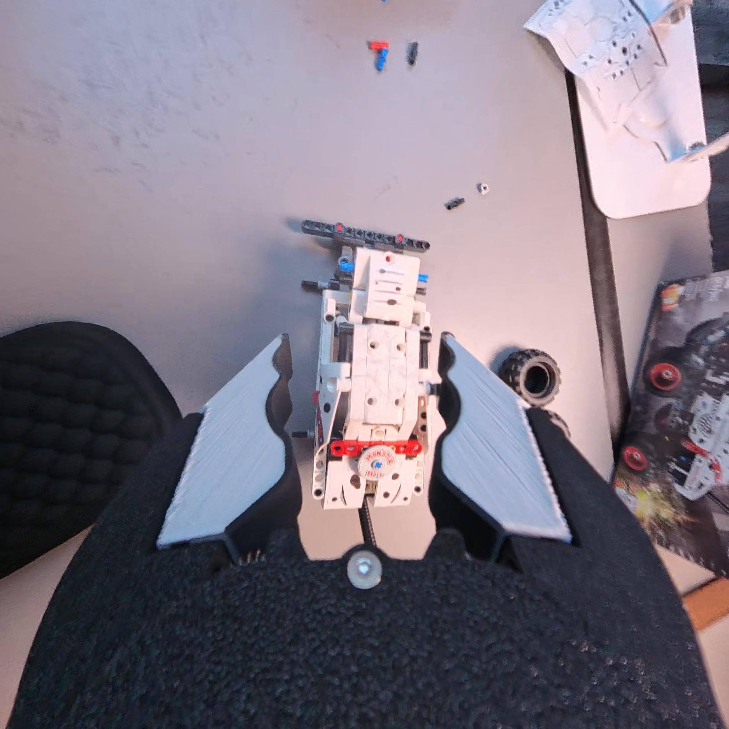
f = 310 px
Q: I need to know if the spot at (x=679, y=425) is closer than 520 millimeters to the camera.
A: yes
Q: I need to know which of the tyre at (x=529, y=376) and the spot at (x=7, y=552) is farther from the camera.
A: the tyre at (x=529, y=376)
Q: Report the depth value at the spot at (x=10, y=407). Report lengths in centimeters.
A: approximately 19.0 centimeters
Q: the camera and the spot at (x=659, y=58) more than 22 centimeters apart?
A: yes
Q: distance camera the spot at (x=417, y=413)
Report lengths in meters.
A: approximately 0.181 meters
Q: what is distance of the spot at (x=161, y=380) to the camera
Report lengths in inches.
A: approximately 8.9 inches
